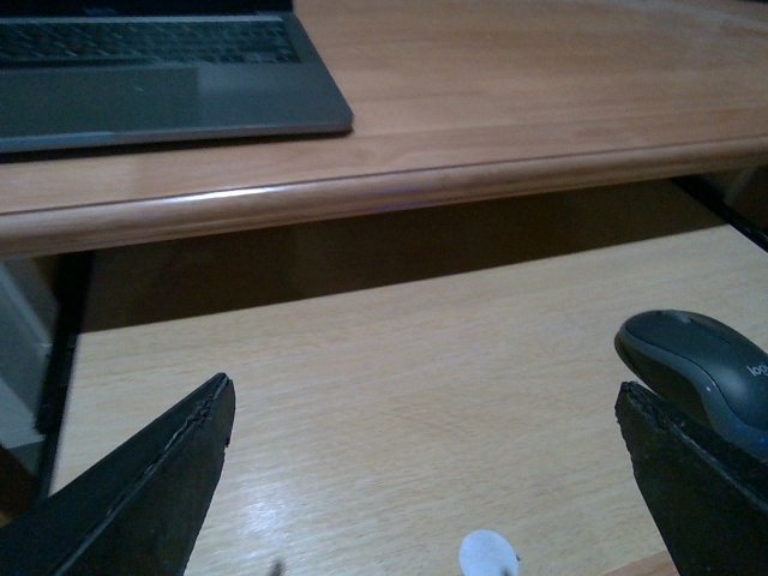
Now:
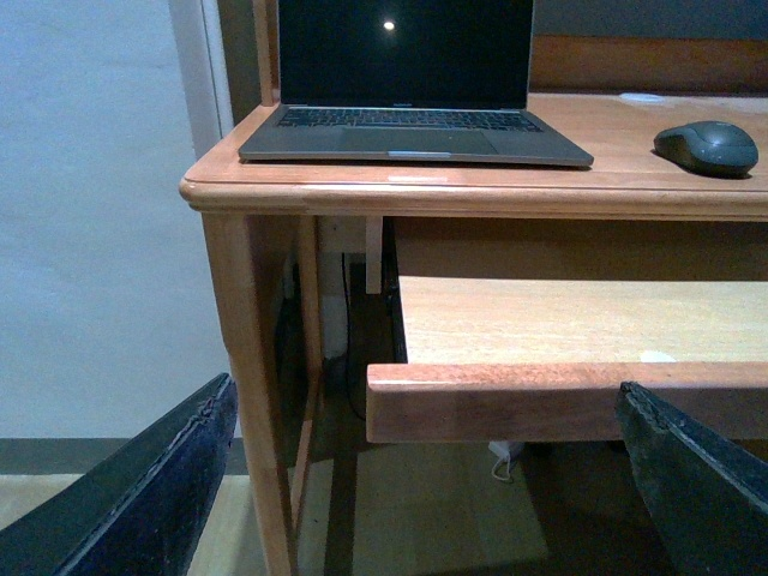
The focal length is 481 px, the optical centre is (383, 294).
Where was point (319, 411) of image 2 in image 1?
hidden
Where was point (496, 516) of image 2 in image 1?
hidden
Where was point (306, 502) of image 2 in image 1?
hidden
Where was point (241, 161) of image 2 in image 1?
out of view
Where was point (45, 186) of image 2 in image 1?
out of view
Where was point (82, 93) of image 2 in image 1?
out of view
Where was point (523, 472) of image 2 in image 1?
hidden
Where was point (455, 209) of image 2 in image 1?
[129, 236]
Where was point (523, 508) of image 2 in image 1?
hidden
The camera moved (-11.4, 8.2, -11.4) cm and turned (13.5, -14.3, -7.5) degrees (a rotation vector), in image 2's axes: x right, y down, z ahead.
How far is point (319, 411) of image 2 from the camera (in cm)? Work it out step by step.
In image 1: hidden, so can't triangulate
Estimated depth ~ 110.5 cm
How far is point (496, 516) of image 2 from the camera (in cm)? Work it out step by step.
In image 1: hidden, so can't triangulate
Estimated depth ~ 90.9 cm
